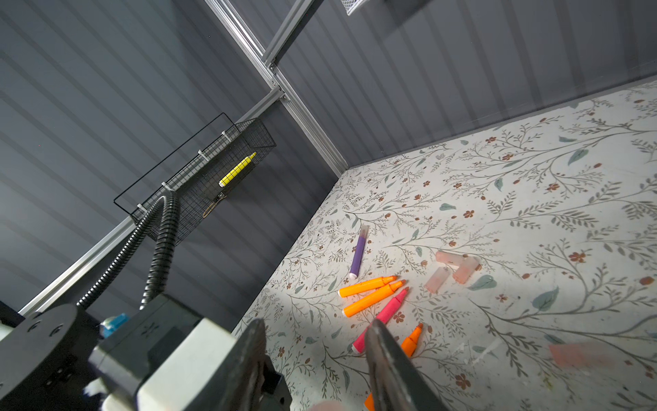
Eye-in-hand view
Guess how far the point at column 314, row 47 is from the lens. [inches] Approximately 26.2 inches.
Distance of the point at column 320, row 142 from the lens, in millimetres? Approximately 902 millimetres.
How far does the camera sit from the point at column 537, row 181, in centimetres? Approximately 34.7 centimetres.
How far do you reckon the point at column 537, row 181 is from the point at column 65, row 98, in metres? Approximately 0.951 metres.
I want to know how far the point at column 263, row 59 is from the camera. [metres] Approximately 0.780 metres.
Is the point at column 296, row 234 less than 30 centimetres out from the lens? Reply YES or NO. NO.
